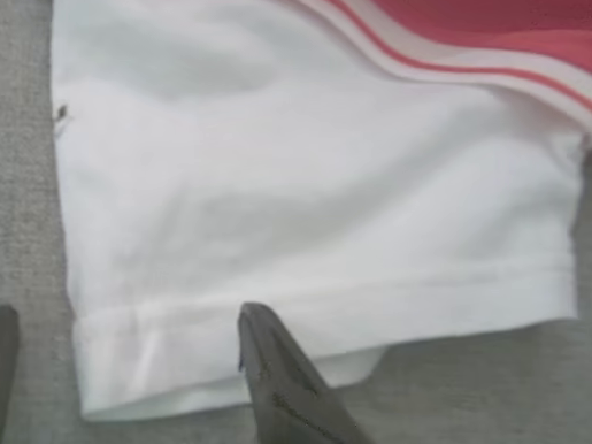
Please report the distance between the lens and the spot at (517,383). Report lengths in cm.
Around 14.5 cm
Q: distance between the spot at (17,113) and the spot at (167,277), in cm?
Around 5.0 cm
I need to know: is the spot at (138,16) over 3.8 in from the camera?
Yes
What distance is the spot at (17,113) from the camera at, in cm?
Around 11.4 cm
